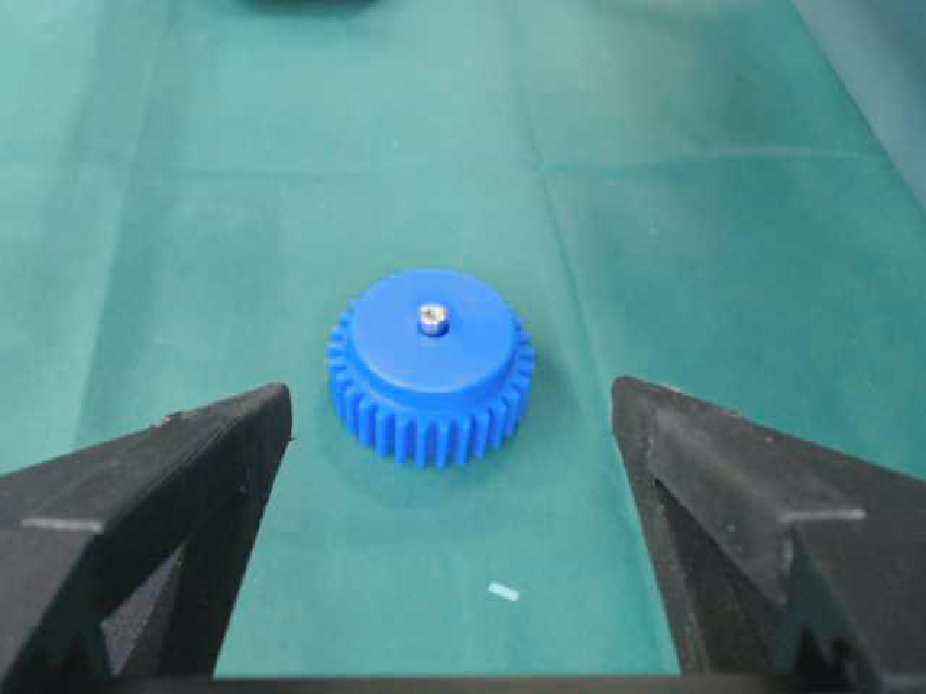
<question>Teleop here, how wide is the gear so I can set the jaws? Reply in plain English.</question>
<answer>9.0 centimeters wide.</answer>
